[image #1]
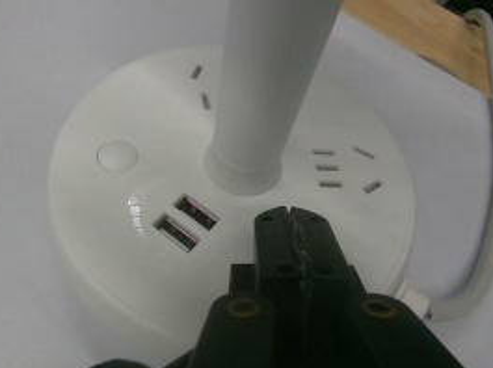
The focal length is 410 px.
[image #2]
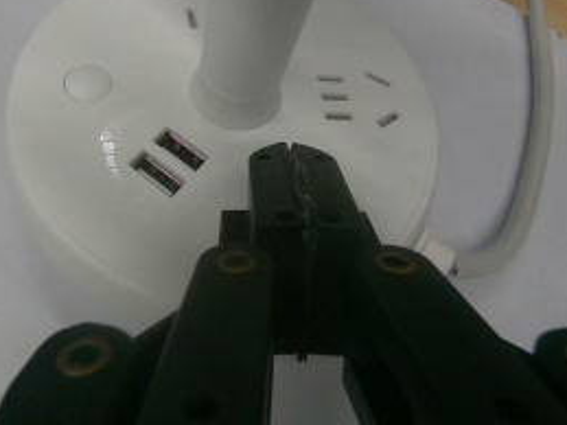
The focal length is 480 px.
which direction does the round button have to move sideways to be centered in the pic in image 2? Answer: right
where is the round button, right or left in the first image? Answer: left
